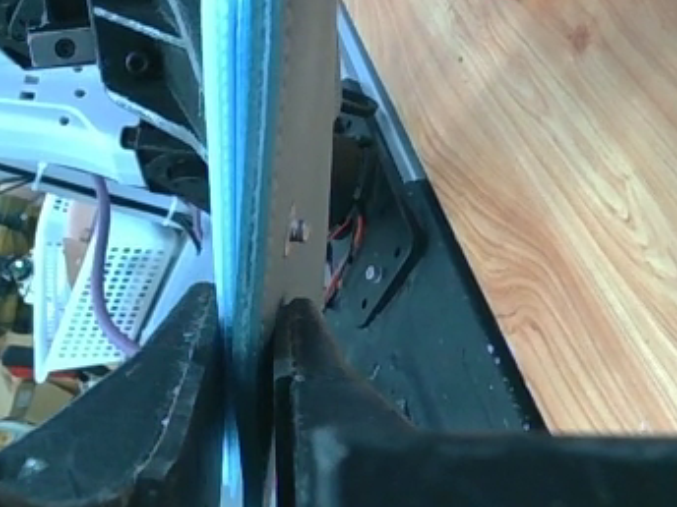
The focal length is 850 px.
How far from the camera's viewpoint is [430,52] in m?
0.52

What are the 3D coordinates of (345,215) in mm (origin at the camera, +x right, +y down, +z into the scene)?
(4, -24, 529)

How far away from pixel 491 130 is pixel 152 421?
0.37 meters

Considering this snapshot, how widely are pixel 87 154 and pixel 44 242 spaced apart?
764 mm

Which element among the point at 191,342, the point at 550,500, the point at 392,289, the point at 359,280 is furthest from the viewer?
the point at 359,280

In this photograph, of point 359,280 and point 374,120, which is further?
point 374,120

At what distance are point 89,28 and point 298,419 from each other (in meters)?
0.17

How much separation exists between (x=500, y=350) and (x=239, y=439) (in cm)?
27.5

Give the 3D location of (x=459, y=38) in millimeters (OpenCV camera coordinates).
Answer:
(70, -125, 488)

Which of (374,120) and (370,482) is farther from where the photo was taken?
(374,120)

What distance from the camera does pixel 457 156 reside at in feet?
1.50

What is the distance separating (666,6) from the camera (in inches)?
13.42

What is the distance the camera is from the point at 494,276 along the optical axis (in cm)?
40.2

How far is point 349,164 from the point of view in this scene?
0.52 metres

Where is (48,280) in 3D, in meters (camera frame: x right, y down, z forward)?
(-0.394, 0.036, 1.124)

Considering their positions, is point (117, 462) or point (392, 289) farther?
point (392, 289)

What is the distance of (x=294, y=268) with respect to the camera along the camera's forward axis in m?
0.13

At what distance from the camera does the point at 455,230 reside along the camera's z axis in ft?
1.45

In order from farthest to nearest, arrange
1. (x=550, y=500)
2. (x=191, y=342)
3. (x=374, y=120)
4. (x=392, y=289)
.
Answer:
(x=374, y=120) > (x=392, y=289) > (x=191, y=342) > (x=550, y=500)

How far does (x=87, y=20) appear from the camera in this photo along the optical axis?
0.764 ft

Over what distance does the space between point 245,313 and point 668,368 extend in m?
0.22

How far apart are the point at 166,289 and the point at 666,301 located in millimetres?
725

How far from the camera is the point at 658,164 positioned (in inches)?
12.80
